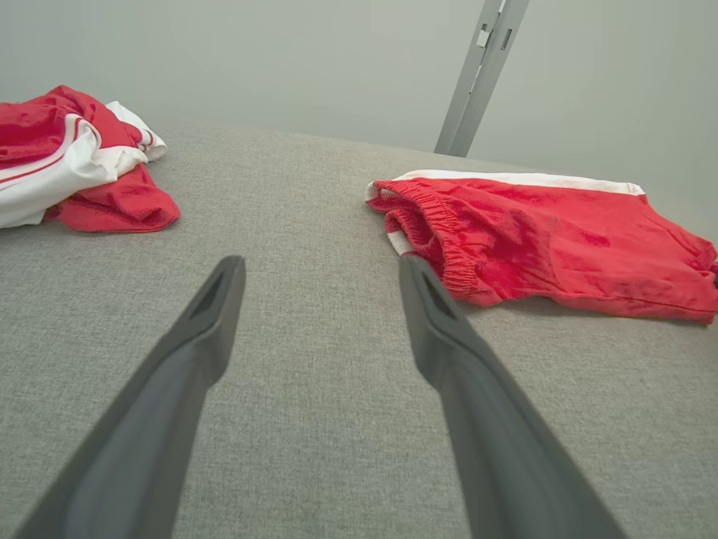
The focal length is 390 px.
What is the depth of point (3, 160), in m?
0.24
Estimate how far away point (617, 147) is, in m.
0.80
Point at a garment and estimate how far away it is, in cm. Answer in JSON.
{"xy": [564, 238], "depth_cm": 27.8}
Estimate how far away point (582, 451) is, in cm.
19.6
